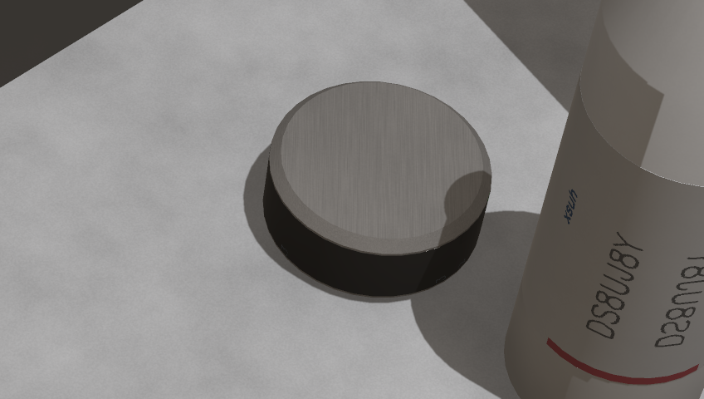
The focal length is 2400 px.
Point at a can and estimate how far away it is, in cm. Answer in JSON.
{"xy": [376, 189], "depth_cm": 89.6}
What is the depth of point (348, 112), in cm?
91.8
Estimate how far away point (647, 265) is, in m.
0.796
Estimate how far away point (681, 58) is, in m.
0.731
